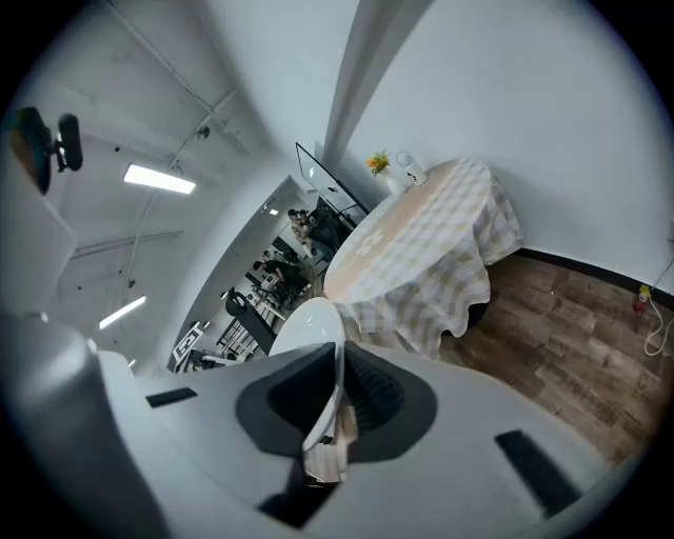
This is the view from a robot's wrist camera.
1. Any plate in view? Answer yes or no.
Yes.
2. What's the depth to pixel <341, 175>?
208 cm.
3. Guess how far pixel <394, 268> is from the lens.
46 cm.
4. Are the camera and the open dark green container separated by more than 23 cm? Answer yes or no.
I don't see any open dark green container in this image.
